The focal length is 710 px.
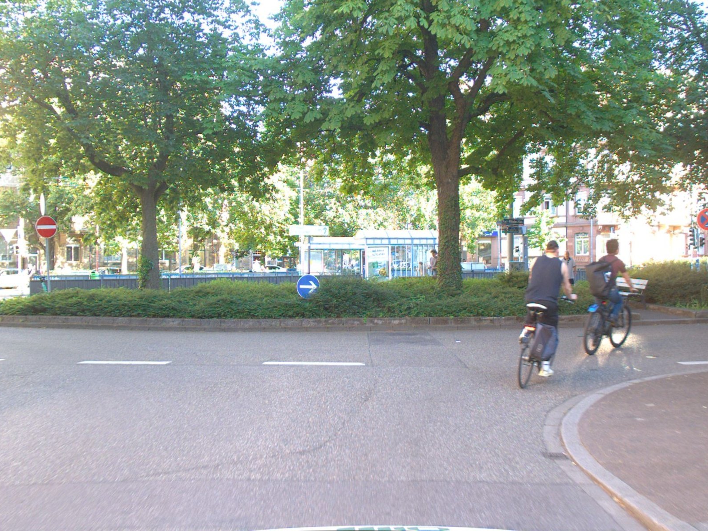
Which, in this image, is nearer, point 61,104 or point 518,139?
point 61,104

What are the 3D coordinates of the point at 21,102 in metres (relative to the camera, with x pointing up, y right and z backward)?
(4.71, -10.07, -21.63)

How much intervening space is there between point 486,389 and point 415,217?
5117 centimetres

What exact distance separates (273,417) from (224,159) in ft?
48.0

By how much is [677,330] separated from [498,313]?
3.99 metres

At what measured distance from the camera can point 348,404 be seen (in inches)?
295

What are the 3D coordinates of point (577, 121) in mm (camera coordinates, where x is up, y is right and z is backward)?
(4108, 6697, -21336)

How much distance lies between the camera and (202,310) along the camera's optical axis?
17.9 metres

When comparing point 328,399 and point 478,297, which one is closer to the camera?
point 328,399

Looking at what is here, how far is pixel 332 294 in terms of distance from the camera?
1740cm

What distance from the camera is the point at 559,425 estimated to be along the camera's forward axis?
6.83m

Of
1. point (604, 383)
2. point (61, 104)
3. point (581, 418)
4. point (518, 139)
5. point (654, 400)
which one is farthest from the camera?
point (518, 139)

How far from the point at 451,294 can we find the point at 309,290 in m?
3.90

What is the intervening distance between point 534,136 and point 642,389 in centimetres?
1510

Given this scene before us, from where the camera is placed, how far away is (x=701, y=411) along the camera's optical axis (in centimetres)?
701

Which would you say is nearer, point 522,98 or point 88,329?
point 88,329

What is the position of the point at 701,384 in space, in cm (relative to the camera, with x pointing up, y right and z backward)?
(-133, 406, -835)

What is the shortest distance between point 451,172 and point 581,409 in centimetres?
1293

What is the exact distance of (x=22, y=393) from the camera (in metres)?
8.99

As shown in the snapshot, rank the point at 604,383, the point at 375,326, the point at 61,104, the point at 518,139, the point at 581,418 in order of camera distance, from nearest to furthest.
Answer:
the point at 581,418
the point at 604,383
the point at 375,326
the point at 61,104
the point at 518,139

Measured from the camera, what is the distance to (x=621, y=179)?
2355 centimetres

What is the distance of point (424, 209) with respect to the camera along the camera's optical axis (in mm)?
54774

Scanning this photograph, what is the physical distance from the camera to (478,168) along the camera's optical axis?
20479 millimetres
